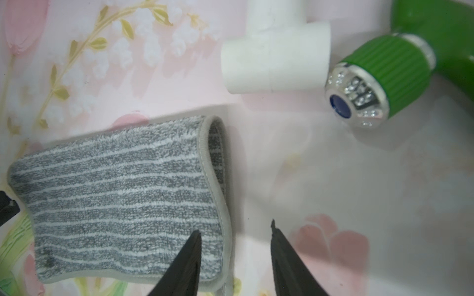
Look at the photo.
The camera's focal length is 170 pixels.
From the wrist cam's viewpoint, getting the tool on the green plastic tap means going up.
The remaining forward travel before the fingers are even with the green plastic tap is 0.7 inches.
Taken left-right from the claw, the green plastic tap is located 2.5 inches to the right.
